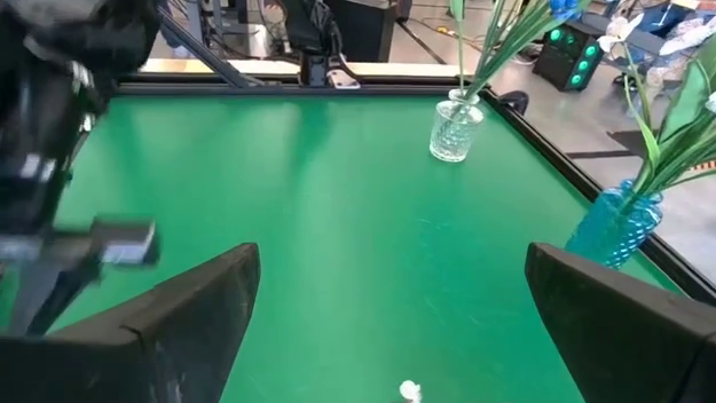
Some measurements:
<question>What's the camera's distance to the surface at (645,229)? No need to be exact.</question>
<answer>35 centimetres</answer>
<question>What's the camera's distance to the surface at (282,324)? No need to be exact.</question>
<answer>35 centimetres</answer>
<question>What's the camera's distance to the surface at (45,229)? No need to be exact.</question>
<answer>21 centimetres</answer>
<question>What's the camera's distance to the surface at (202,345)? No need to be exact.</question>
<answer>7 centimetres</answer>
